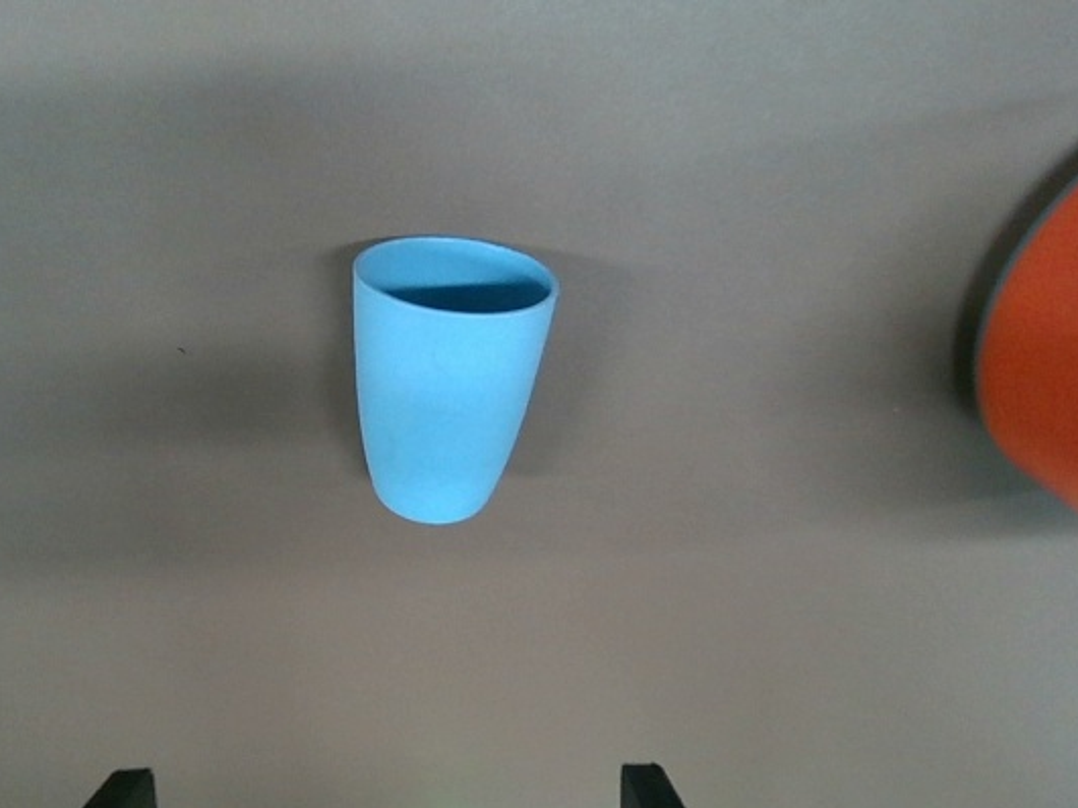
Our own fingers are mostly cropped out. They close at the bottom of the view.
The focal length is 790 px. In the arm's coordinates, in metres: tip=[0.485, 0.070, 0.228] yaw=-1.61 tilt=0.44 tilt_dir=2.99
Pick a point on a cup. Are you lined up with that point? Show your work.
Cup: at (450, 385)
Going straight down, the gripper lands at: (430, 419)
Error right in the picture ≈ 0.007 m
Error up in the picture ≈ 0.015 m
Picture right, in the arm's axes = (cos(yaw), sin(yaw)) = (cos(-1.61), sin(-1.61)) = (-0.039, -0.999)
Picture up, in the arm's axes = (-sin(yaw), cos(yaw)) = (0.999, -0.039)
Move = error right × picture right + error up × picture up = 0.007 × (-0.039, -0.999) + 0.015 × (0.999, -0.039) = (0.015, -0.008) m
New position = tip + move = (0.485, 0.070) + (0.015, -0.008) = (0.500, 0.062) m
Length of the move = √(0.015² + (-0.008)²) = 0.017 m
Lined up (within 0.02 m)? 0.017 < 0.02, so yes
